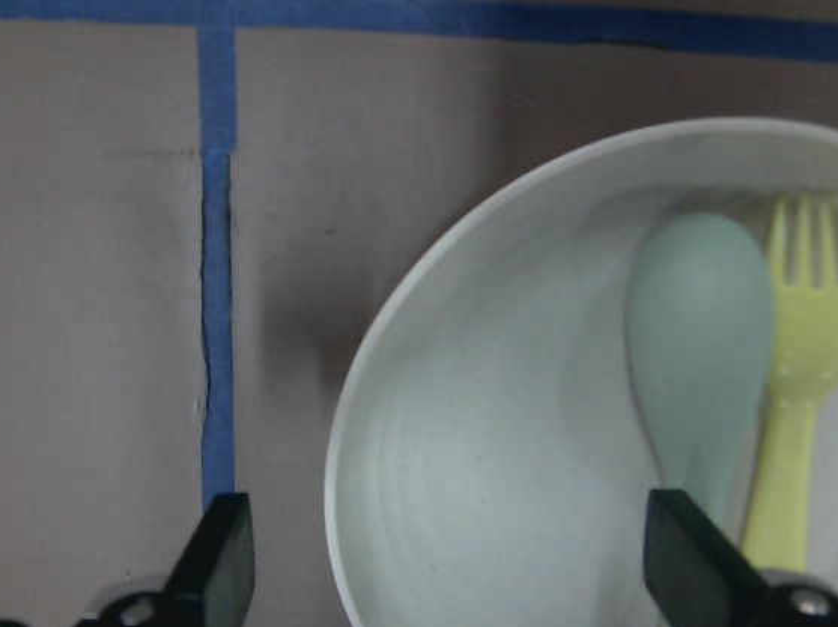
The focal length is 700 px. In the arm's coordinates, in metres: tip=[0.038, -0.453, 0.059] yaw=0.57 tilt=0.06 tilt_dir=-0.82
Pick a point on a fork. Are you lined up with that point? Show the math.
Fork: pixel (814, 265)
Going straight down, the gripper lands at: (437, 422)
Offset right in the image ~ 0.098 m
Offset up in the image ~ 0.049 m
Image right, in the arm's axes = (cos(yaw), sin(yaw)) = (cos(0.57), sin(0.57)) = (0.842, 0.540)
Image up, in the arm's axes = (-sin(yaw), cos(yaw)) = (-0.540, 0.842)
Move = offset right * image right + offset up * image up = 0.098 * (0.842, 0.540) + 0.049 * (-0.540, 0.842) = (0.056, 0.094) m
Target = tip + move = (0.038, -0.453) + (0.056, 0.094) = (0.094, -0.359) m
Length of the move = sqrt(0.056**2 + 0.094**2) = 0.109 m
Lined up (within 0.02 m)? 0.109 >= 0.02, so no
